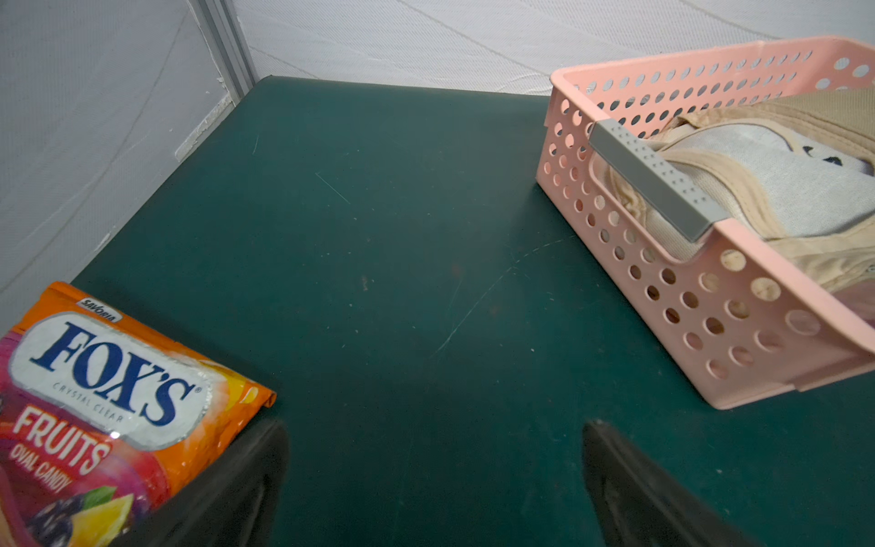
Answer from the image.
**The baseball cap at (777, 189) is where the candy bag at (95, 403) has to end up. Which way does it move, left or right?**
right

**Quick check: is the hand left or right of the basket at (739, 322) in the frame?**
left

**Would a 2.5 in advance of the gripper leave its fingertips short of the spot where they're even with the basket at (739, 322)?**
no

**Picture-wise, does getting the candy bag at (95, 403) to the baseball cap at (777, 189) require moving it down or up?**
up

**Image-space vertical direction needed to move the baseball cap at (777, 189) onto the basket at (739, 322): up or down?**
down

